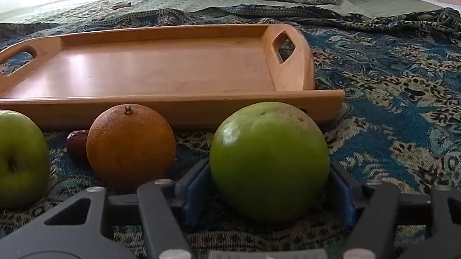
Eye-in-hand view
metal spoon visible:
No.
